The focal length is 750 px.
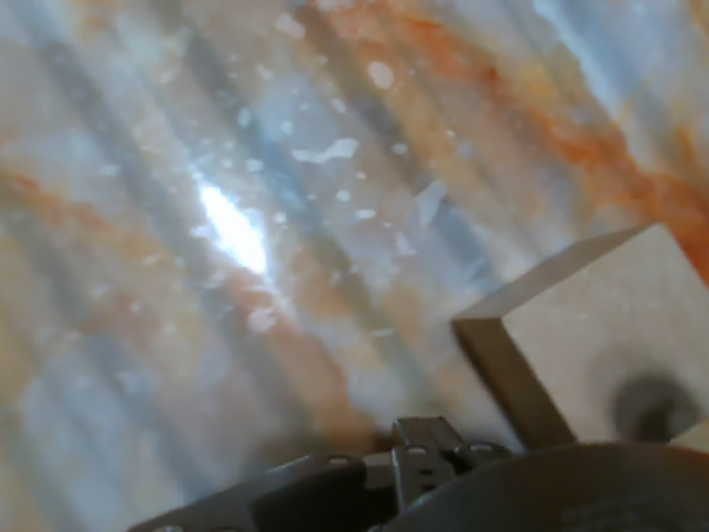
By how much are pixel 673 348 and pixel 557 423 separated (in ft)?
0.133

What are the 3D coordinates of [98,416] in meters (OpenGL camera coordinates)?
(-0.094, -0.055, -0.269)

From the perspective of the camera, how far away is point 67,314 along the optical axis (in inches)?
10.61

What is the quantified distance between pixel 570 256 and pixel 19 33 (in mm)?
218

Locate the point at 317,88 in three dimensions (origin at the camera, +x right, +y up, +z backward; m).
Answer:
(-0.014, 0.068, -0.288)

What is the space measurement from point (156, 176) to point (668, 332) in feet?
0.596

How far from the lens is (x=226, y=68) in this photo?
284 millimetres

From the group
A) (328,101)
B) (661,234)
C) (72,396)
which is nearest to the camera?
(661,234)

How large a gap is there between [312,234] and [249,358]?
5.2cm

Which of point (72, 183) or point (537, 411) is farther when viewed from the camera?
point (72, 183)

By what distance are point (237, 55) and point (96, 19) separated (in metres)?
0.055

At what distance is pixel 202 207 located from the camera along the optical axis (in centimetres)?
27.9

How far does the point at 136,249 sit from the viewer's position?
0.275 meters

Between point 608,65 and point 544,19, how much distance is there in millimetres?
31

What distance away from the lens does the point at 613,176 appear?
30.1 cm

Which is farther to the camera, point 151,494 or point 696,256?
point 696,256

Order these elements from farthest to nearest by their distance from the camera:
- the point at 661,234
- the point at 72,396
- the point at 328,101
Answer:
the point at 328,101
the point at 72,396
the point at 661,234

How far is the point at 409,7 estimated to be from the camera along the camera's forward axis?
29.6 centimetres

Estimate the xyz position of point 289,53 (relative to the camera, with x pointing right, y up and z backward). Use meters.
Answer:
(-0.025, 0.082, -0.288)

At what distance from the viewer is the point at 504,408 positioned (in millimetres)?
287

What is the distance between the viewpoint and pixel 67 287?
0.270 meters

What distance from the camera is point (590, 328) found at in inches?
9.05

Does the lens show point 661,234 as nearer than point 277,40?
Yes
